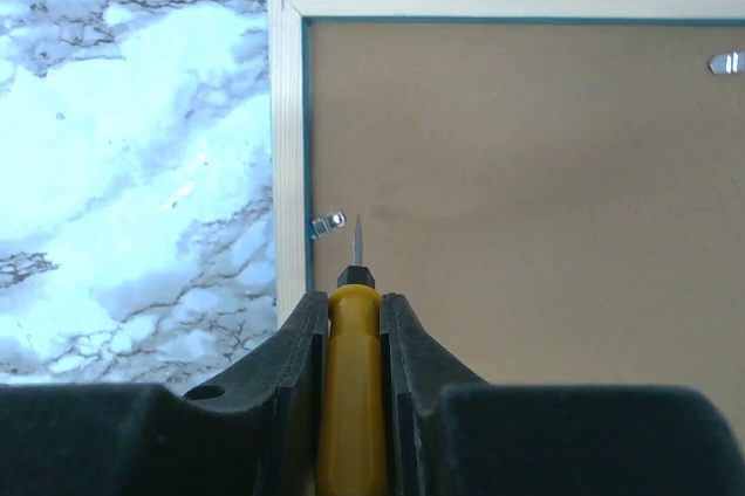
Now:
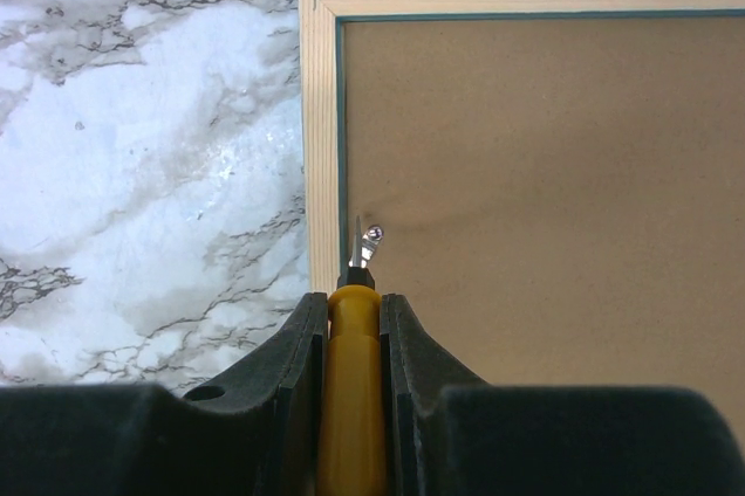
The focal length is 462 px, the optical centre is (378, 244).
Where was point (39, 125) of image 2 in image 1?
[20, 115]
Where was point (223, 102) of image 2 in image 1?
[197, 96]
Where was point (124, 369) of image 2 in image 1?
[98, 353]
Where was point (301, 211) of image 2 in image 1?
[270, 200]
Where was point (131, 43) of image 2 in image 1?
[112, 39]
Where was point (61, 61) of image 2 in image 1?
[44, 54]
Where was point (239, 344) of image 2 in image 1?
[210, 329]
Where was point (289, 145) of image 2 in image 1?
[259, 138]
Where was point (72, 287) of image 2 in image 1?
[48, 272]
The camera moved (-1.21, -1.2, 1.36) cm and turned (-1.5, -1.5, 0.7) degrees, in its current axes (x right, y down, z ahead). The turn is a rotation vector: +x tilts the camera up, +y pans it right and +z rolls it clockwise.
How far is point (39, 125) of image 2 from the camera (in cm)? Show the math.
Match in image 1: (20, 115)
Lens distortion: small
Without the rotation = (20, 115) rotated by (1.5, 1.5, -0.7) degrees = (35, 109)
Disparity in y = 109 - 125 = -16 px
Pixels from centre = 109 - 244 = -135 px
Depth = (focal length × move down - pixels from centre × move ahead) / disparity = (462 × (-1.2) - (-135) × 1.36) / (-16) = (-554.4 - (-183.6)) / (-16) = -370.8 / (-16) = 23.2 cm
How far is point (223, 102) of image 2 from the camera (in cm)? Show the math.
Match in image 1: (197, 96)
Lens distortion: small
Without the rotation = (197, 96) rotated by (1.5, 1.5, -0.7) degrees = (207, 86)
Disparity in x = 207 - 223 = -16 px
Pixels from centre = 207 - 378 = -171 px
Depth = (focal length × move right - pixels from centre × move ahead) / disparity = (462 × (-1.21) - (-171) × 1.36) / (-16) = (-559.02 - (-232.56)) / (-16) = -326.46 / (-16) = 20.4 cm
